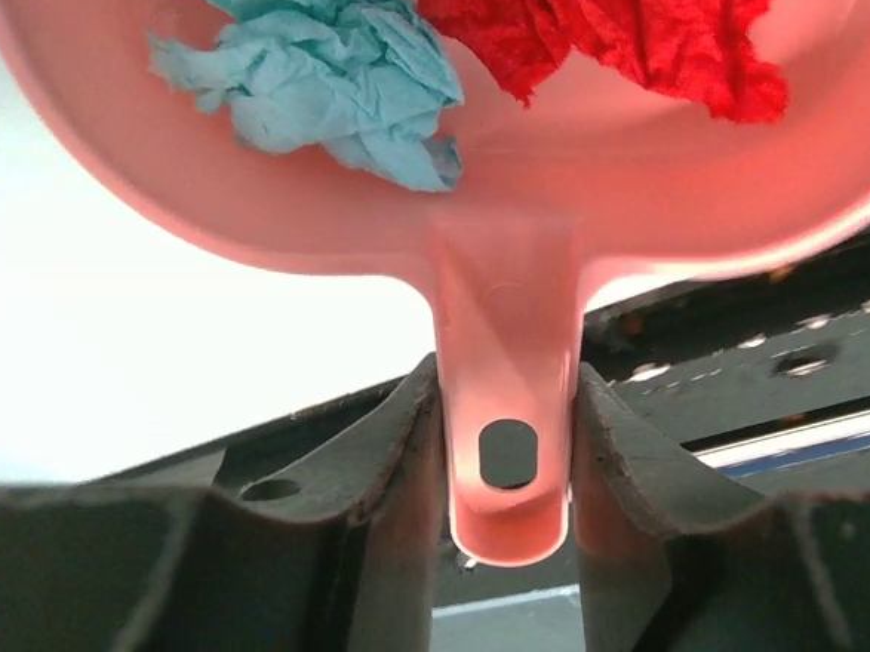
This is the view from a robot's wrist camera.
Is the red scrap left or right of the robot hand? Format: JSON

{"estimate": "right"}

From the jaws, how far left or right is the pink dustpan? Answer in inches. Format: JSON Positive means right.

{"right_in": 0.8}

